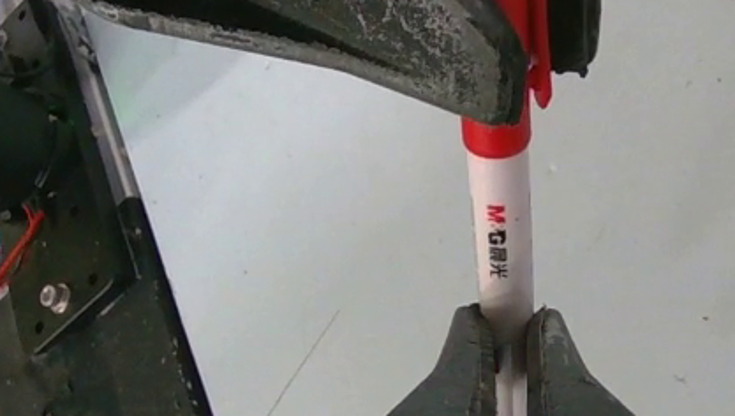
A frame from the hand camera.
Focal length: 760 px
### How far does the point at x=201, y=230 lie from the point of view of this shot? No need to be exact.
Relative to the camera, the point at x=201, y=230 sits at a depth of 14in.

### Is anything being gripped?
Yes, a marker is.

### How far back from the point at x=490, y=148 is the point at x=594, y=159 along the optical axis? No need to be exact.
In this image, the point at x=594, y=159 is behind the point at x=490, y=148 by roughly 5in.

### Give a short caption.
Robot grippers holding a red and white marker

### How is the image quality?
The image is evenly lit but slightly soft and grainy.

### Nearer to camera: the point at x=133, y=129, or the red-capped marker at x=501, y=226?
Between the red-capped marker at x=501, y=226 and the point at x=133, y=129, the nearer to the camera turns out to be the red-capped marker at x=501, y=226.

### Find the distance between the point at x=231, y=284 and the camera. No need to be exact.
The distance between the lens and the point at x=231, y=284 is 13in.

